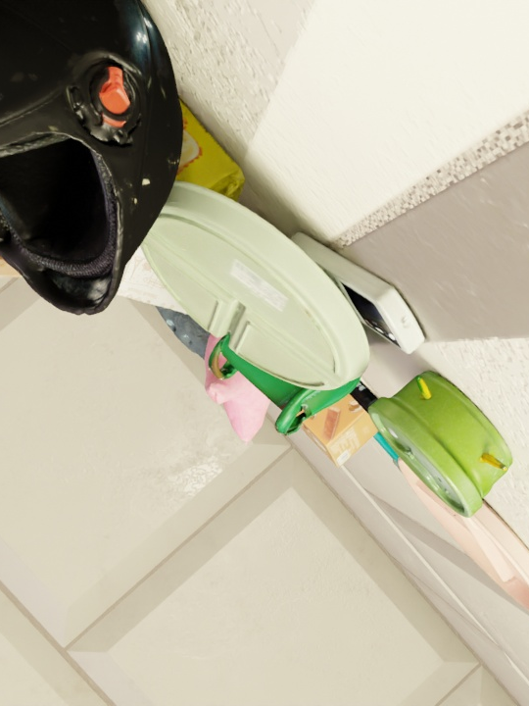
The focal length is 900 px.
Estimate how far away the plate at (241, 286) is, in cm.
73.3
